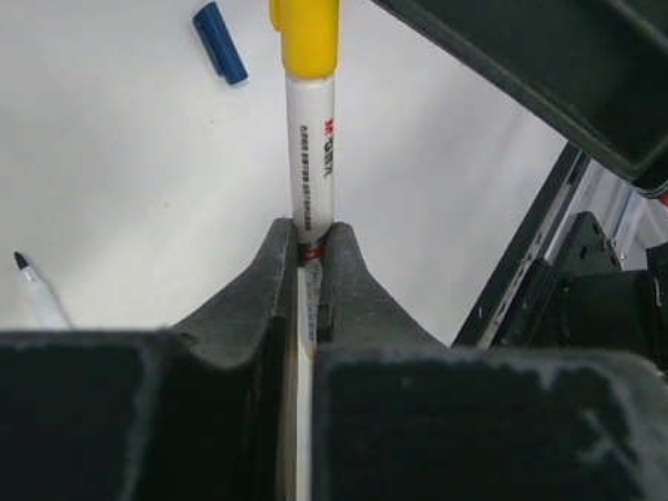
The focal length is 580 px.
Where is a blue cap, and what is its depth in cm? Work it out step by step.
Location: (207, 21)
Edges: (202, 8), (237, 82)
Apparent span = √((237 - 202)² + (82 - 8)²) = 82 px
Actual span ≈ 4.0 cm
Distance from the camera = focal length × actual span / apparent span = 580 × 4.0 / 82 = 28.3 cm
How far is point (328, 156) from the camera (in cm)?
12.6
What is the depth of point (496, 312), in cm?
40.0
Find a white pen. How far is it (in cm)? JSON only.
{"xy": [45, 315], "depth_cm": 21.5}
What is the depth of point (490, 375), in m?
0.033
